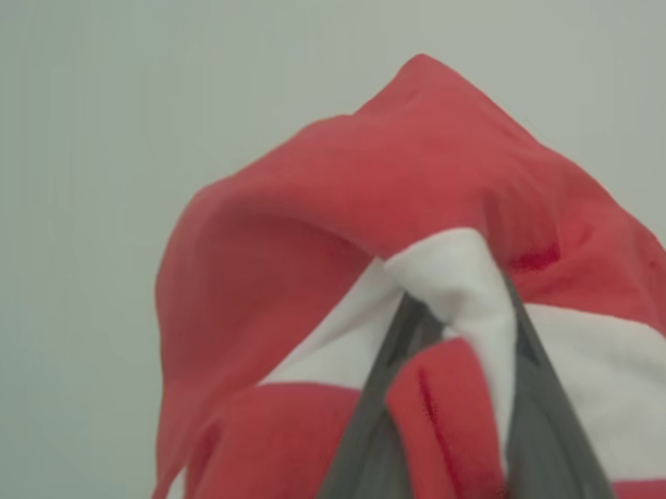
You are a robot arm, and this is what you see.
<question>Tell me how far into the scene point 226,50 sits, measured from the camera.</question>
<answer>It's 38.8 cm away.</answer>
<question>I want to know how far point 583,38 is from the camera.</question>
<answer>That's 40.2 cm.</answer>
<question>What's the range from the camera to point 14,276?</question>
<answer>I'd estimate 41.0 cm.</answer>
